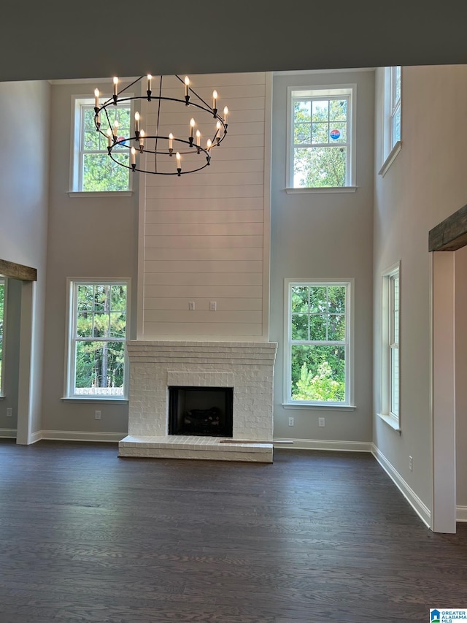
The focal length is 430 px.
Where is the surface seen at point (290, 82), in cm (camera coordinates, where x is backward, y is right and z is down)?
(-596, 79, -316)

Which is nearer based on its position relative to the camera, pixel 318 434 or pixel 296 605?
pixel 296 605

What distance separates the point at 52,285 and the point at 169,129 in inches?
108

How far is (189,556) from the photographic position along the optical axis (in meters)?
2.90

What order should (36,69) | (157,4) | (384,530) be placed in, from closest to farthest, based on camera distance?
(157,4)
(36,69)
(384,530)

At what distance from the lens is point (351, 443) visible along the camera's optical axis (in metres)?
5.73

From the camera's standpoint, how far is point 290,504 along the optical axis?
12.6ft

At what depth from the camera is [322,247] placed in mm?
5855

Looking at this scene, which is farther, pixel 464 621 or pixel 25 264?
pixel 25 264

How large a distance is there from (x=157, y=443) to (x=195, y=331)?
4.85 ft

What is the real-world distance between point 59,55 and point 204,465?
167 inches

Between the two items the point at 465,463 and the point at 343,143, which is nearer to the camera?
the point at 465,463

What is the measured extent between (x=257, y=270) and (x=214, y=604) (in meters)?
3.88

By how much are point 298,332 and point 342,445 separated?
1609mm

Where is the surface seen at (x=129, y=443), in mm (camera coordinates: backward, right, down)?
(-5258, -1269, 1612)

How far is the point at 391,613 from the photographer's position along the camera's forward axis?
2.33 metres

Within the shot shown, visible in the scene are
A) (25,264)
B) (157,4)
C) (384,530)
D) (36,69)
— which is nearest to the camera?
(157,4)

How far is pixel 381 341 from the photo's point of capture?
5.18 m

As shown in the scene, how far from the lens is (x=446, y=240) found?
308 centimetres

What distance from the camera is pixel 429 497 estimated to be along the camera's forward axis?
11.2 feet

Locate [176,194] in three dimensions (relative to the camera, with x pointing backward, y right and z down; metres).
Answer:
(-5.75, -0.75, -1.56)

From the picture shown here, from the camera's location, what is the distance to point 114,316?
20.4 feet

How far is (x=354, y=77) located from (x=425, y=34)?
181 inches
